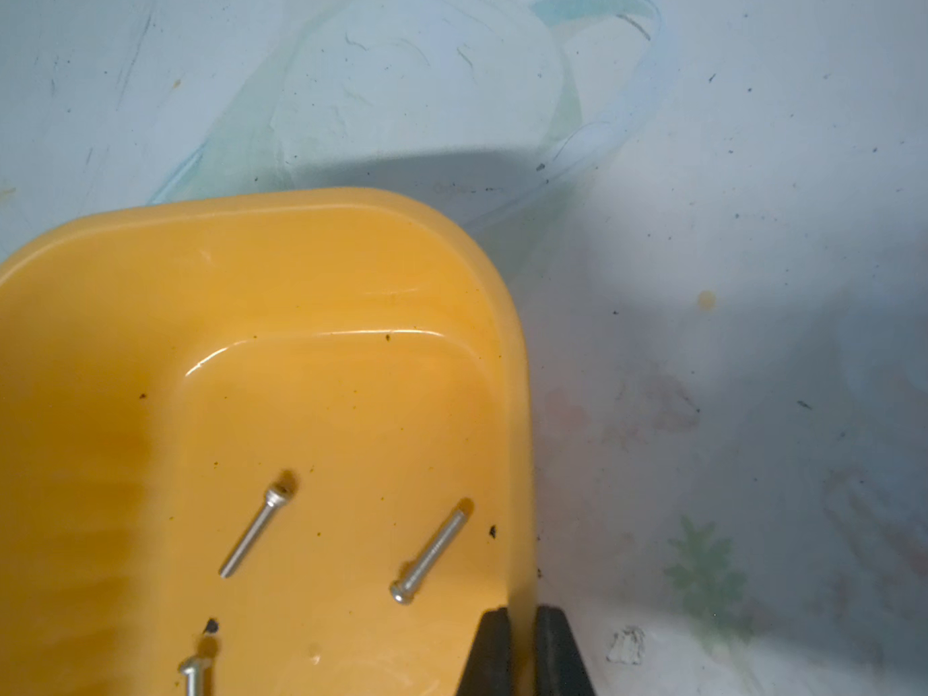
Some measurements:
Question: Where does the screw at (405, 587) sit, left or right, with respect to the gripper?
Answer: left

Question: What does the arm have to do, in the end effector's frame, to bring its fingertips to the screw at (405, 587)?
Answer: left: 3.5 cm; down: 3.5 cm; forward: 3.8 cm

